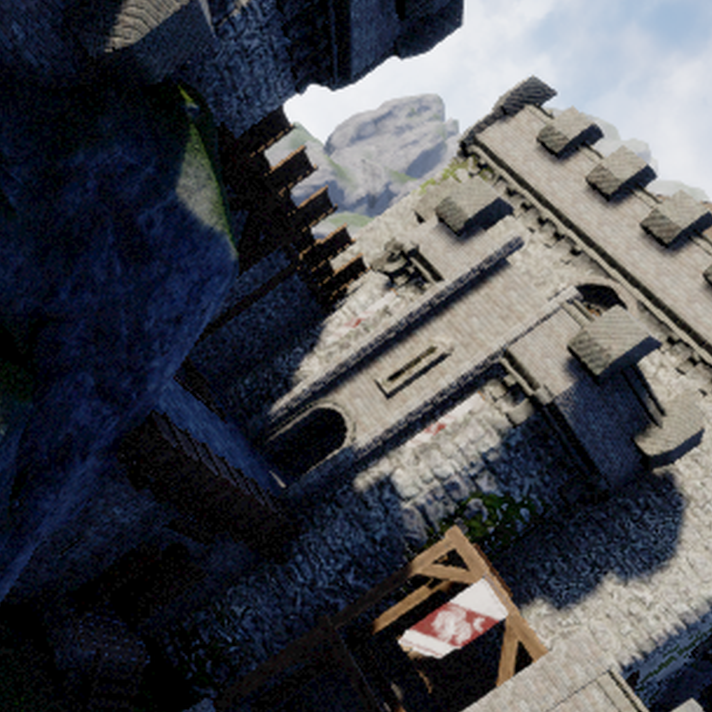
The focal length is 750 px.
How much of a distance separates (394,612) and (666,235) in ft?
53.9

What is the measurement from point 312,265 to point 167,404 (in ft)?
34.3

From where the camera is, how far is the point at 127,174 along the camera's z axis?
40.8ft

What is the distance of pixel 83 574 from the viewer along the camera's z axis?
59.0 ft

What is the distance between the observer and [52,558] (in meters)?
17.0

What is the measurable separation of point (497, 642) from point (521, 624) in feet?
18.7

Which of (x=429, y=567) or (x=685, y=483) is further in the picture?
(x=685, y=483)

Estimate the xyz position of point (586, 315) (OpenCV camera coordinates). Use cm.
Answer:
(688, -119, 2324)

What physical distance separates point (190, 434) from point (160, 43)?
9.52 meters

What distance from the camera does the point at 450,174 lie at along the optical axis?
32.9 m

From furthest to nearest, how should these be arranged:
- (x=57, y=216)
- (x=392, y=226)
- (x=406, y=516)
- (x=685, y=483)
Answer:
(x=392, y=226) > (x=685, y=483) > (x=406, y=516) > (x=57, y=216)

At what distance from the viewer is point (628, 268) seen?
2807 cm

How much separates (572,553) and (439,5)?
1688 centimetres

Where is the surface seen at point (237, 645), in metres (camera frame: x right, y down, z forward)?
(-3.73, 9.03, 22.88)

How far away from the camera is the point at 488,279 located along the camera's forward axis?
25293 mm

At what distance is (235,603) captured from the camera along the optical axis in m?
22.9

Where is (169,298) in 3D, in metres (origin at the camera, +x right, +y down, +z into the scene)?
(-3.55, -1.06, 13.96)

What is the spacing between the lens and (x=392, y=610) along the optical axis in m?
22.6

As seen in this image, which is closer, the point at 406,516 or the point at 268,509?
the point at 268,509

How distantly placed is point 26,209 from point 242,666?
1701cm

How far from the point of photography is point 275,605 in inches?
899

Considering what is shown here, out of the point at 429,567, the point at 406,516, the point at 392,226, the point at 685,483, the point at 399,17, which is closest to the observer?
the point at 399,17

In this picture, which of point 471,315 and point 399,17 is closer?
point 399,17
